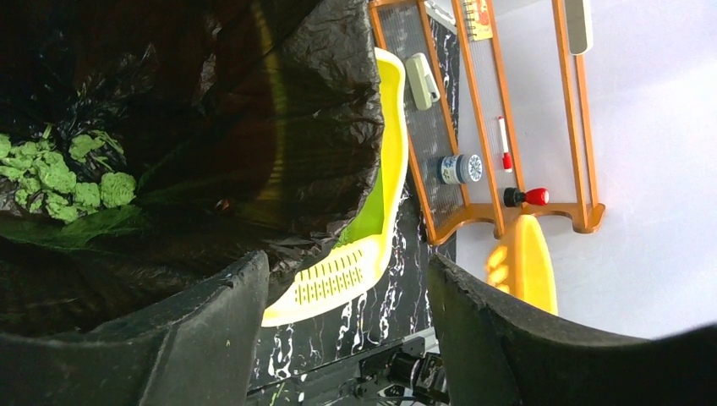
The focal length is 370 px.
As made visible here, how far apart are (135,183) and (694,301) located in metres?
0.893

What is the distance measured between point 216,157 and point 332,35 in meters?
0.152

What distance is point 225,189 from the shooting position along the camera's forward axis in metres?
0.298

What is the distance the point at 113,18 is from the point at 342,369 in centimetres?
57.9

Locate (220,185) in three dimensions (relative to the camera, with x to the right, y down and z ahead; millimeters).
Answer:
(-110, -17, 304)

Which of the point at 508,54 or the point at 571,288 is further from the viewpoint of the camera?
the point at 508,54

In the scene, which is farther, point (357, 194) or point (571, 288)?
point (571, 288)

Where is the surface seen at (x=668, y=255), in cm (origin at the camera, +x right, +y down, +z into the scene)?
(58.0, 9.0, 66.1)

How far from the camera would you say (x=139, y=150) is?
376 millimetres

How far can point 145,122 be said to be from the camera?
1.200 ft

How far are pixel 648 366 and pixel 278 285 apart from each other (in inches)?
6.23

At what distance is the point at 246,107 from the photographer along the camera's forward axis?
28.7 centimetres

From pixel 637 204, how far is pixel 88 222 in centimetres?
86.9

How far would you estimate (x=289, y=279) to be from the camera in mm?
186

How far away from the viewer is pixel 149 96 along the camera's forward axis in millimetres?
358

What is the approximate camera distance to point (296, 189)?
0.253 meters

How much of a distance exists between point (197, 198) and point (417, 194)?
53.9 centimetres

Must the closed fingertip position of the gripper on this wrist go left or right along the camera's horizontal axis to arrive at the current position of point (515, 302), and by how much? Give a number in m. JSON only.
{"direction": "right", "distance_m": 0.042}

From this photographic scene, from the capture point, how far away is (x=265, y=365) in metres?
0.518

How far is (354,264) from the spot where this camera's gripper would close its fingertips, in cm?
37.9

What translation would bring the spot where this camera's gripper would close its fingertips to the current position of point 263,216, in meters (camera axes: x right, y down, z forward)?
(-0.055, -0.011, 0.086)

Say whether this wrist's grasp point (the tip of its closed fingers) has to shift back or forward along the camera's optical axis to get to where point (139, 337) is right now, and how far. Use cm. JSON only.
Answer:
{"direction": "back", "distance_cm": 9.3}

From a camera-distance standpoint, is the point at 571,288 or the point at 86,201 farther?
the point at 571,288

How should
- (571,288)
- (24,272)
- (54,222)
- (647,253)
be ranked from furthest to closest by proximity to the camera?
(571,288)
(647,253)
(54,222)
(24,272)

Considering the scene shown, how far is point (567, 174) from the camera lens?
2.481 ft

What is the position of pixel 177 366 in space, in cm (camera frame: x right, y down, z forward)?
(-3.2, 3.0, 6.7)

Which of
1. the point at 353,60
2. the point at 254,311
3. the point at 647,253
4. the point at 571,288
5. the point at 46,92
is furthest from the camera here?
the point at 571,288
